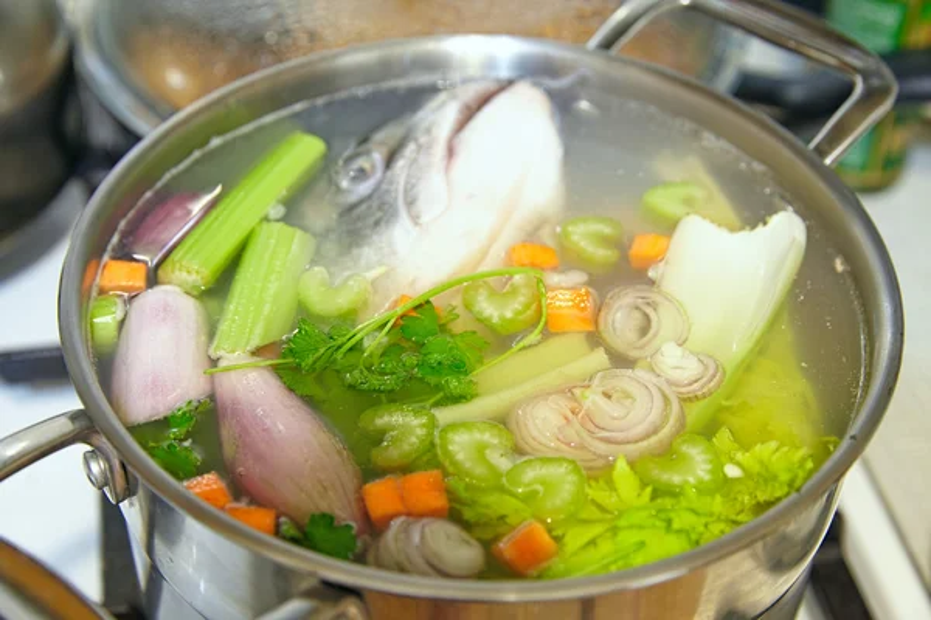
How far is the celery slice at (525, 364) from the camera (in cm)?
50.5
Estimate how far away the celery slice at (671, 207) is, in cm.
56.5
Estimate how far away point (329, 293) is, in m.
0.522
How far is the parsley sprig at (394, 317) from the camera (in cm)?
49.3
